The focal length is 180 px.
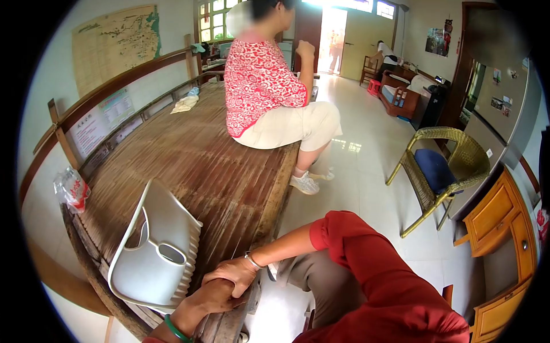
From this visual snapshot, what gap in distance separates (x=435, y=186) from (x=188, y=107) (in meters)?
1.839

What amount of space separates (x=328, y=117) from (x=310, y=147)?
153 millimetres

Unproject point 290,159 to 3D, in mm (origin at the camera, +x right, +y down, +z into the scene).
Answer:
(18, -49, 748)

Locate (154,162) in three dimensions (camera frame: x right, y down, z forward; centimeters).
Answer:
(-67.9, -4.1, 72.0)

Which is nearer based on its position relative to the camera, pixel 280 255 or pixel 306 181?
pixel 280 255

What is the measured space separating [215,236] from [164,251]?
17.1cm

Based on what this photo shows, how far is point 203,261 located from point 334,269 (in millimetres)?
367

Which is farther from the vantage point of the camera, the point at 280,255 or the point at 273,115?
the point at 273,115

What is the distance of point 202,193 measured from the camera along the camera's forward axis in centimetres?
60.1

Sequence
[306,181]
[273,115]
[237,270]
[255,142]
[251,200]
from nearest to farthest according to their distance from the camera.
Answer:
[237,270] → [251,200] → [273,115] → [255,142] → [306,181]

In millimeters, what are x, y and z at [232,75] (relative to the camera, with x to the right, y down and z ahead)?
(-211, -374, 593)

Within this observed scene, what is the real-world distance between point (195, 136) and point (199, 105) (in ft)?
1.630

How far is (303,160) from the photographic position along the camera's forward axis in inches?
32.37

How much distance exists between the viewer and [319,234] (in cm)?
31.7

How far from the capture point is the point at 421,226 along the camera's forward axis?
104.5 centimetres

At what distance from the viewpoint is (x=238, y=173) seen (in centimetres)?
68.4

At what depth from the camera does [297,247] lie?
33.8cm

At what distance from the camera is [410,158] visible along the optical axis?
43.63 inches

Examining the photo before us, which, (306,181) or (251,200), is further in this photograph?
(306,181)

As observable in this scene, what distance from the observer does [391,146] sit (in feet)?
6.593

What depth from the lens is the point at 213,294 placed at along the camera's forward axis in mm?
255

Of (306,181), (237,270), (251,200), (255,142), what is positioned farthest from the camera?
(306,181)

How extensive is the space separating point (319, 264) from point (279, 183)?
0.383m
